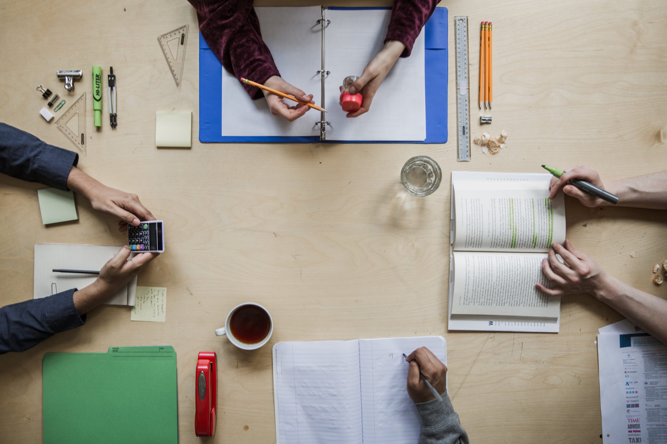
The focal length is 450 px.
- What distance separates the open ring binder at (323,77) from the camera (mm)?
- 948mm
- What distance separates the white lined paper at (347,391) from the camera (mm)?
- 946mm
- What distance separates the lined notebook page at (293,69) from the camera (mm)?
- 961mm
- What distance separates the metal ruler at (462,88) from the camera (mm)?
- 969mm
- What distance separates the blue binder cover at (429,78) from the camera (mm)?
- 967mm
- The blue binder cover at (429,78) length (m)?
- 0.530m
